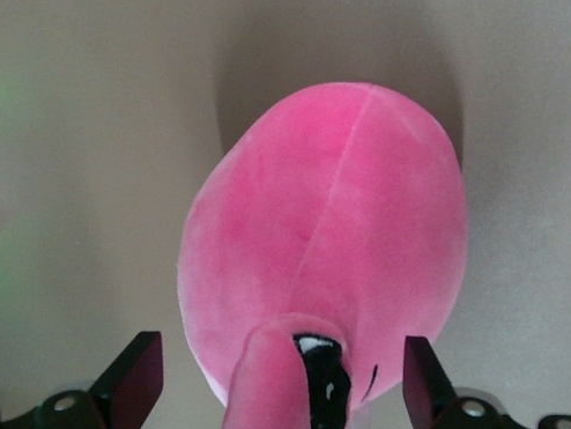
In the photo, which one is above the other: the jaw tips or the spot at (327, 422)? the jaw tips
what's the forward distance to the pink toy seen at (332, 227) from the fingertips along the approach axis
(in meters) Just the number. 0.011
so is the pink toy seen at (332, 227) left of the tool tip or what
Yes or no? no
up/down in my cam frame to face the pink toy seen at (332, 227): up
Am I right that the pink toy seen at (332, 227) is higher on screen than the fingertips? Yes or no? yes
